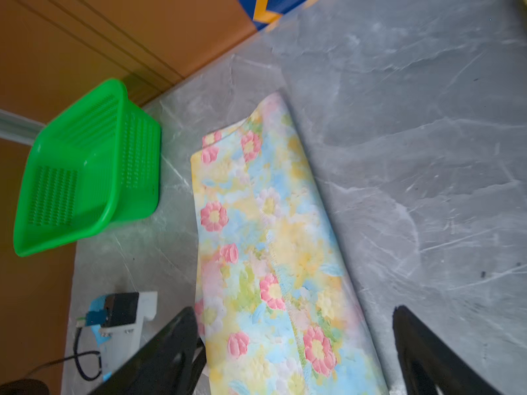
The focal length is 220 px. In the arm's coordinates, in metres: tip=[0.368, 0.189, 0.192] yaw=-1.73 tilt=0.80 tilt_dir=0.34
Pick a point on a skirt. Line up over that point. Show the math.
Skirt: at (276, 238)
Going straight down, the gripper lands at: (365, 274)
Gap right in the image ≈ -0.110 m
Gap up in the image ≈ 0.038 m
Image right, in the arm's axes = (cos(yaw), sin(yaw)) = (cos(-1.73), sin(-1.73)) = (-0.159, -0.987)
Image up, in the arm's axes = (-sin(yaw), cos(yaw)) = (0.987, -0.159)
Move = gap right × image right + gap up × image up = -0.110 × (-0.159, -0.987) + 0.038 × (0.987, -0.159) = (0.055, 0.103) m
Goal = tip + move = (0.368, 0.189) + (0.055, 0.103) = (0.423, 0.292) m
Length of the move = √(0.055² + 0.103²) = 0.117 m
Already lined up (within 0.02 m)? 0.117 ≥ 0.02, so no
